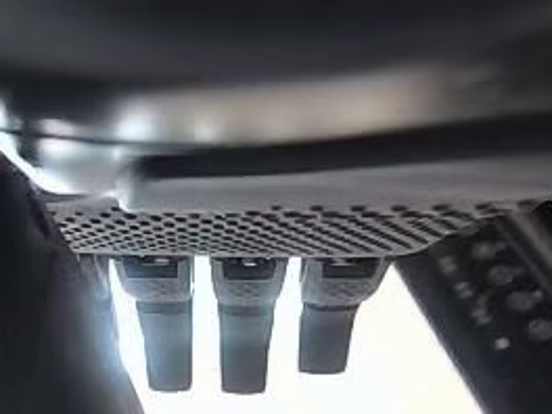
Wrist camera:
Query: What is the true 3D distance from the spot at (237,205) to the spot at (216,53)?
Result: Looks like 2 cm.
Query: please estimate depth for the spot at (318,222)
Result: Approximately 10 cm.
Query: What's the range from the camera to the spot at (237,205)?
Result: 6 cm, roughly.
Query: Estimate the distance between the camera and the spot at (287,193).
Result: It's roughly 6 cm from the lens.
